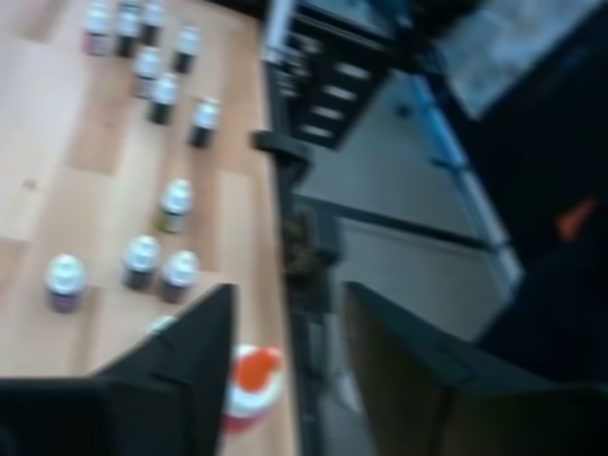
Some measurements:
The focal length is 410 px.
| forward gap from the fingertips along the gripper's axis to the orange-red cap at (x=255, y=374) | 4 centimetres |
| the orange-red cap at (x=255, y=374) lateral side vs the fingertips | left |
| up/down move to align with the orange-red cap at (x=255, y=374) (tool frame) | down 5 centimetres |
